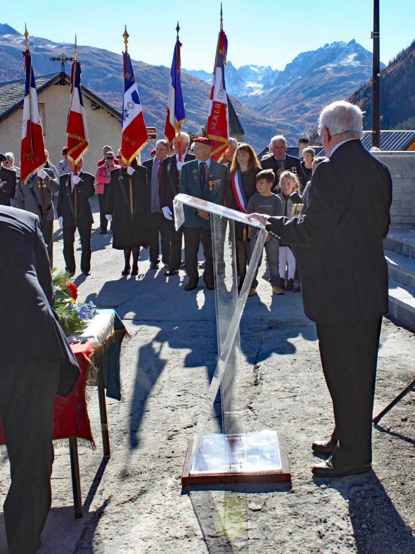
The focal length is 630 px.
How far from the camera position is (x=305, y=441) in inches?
164

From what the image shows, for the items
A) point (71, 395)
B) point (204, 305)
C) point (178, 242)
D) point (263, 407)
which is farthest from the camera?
point (178, 242)

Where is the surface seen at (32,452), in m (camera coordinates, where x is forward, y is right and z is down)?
(2.72, -0.76, 0.76)

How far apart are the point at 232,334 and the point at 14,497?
1592 mm

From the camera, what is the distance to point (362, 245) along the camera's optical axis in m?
3.42

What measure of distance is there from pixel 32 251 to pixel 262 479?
1.95m

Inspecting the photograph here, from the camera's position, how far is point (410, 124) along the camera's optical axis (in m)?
70.6

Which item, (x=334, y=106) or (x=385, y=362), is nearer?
(x=334, y=106)

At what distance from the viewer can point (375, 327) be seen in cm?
357

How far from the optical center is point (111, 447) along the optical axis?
4203 mm

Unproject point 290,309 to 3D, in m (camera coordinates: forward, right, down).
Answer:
(7.60, 1.01, 0.40)

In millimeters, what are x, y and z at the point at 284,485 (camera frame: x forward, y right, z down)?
(3639, 447, 1205)

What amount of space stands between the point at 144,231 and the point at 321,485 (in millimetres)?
7085

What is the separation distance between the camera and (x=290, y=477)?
365 centimetres

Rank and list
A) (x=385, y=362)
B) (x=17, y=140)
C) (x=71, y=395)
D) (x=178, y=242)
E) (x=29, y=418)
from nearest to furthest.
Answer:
(x=29, y=418), (x=71, y=395), (x=385, y=362), (x=178, y=242), (x=17, y=140)

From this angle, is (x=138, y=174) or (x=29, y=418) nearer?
(x=29, y=418)

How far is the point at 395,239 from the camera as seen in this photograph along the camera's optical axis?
377 inches

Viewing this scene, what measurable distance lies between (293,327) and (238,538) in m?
3.87

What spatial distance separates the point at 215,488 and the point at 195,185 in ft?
18.0

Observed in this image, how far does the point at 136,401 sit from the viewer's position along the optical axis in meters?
4.97

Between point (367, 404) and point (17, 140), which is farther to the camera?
point (17, 140)

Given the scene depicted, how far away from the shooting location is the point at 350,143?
134 inches

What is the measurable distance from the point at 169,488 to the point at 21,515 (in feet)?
3.65
